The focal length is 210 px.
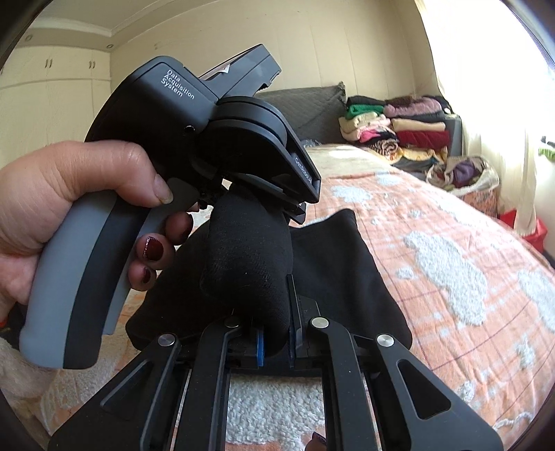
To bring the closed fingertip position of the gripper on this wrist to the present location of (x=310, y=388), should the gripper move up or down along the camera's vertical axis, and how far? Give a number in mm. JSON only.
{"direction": "down", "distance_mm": 75}

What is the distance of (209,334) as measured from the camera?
7.0 centimetres

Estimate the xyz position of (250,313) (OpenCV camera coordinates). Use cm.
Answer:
(-1.0, 3.4, 8.0)

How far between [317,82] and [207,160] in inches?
92.92

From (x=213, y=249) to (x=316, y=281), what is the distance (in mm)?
132

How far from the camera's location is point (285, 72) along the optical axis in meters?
1.82

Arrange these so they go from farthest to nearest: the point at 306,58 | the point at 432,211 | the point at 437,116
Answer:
the point at 306,58 > the point at 437,116 > the point at 432,211

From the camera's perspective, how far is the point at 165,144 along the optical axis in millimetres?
71

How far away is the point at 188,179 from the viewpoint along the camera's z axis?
96mm

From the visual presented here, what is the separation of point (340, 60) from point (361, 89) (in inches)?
15.97

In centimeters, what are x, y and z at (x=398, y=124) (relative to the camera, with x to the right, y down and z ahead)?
(93.4, -78.7, 128.5)

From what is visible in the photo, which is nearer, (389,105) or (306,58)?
(389,105)

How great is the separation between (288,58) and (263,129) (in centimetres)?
242.6

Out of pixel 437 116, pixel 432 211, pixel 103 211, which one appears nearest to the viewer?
pixel 103 211

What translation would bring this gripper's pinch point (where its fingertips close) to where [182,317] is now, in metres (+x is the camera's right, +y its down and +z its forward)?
(-0.071, 0.031, 0.010)

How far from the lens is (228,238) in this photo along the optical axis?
0.08 m

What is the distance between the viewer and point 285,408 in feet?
0.34

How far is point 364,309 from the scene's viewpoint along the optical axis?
144 millimetres

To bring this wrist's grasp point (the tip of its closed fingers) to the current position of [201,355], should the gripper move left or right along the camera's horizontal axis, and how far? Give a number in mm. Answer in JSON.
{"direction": "left", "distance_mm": 26}

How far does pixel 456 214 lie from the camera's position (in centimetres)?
29.3

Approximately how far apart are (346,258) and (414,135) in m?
1.60

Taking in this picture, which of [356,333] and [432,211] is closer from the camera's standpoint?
[356,333]

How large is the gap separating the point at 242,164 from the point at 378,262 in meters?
0.20

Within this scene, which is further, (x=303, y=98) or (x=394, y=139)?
(x=303, y=98)

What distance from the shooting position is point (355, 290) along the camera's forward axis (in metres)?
0.16

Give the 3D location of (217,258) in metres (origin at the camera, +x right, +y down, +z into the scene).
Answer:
(-0.021, 0.011, 0.077)

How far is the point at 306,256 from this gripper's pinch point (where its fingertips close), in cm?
10.1
